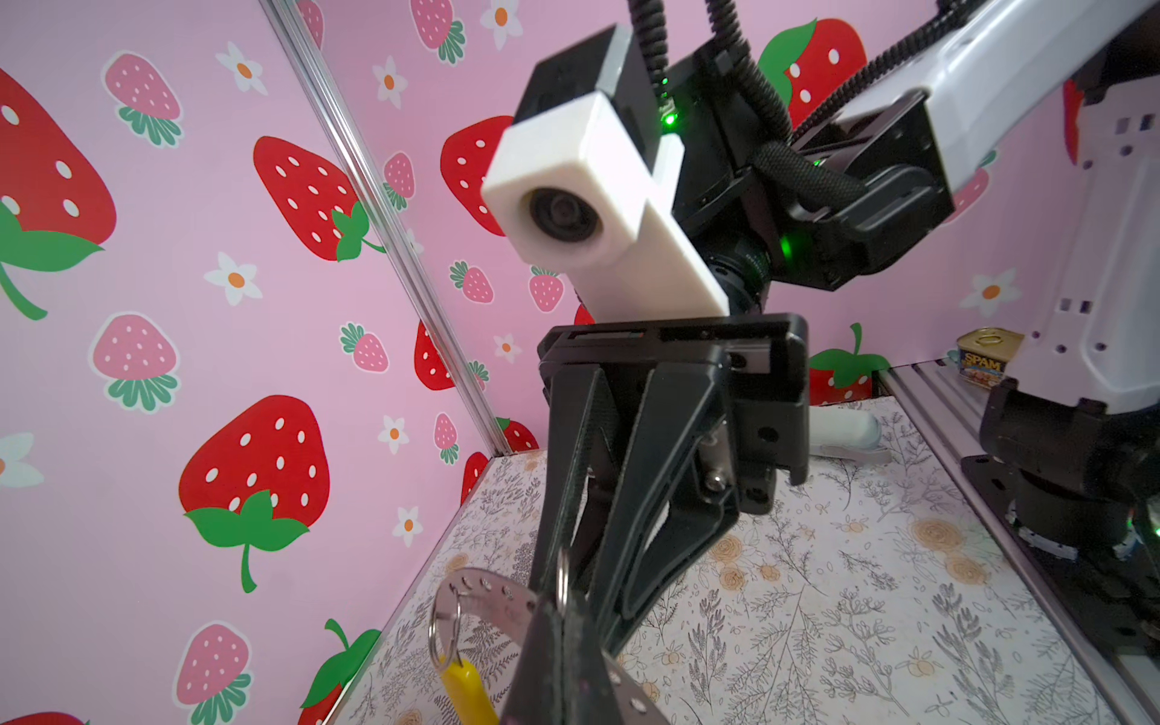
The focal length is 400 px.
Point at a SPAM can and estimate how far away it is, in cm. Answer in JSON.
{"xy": [988, 345], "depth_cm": 52.3}
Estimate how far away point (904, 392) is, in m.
0.580
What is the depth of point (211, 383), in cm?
48.9
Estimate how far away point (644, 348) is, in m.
0.141
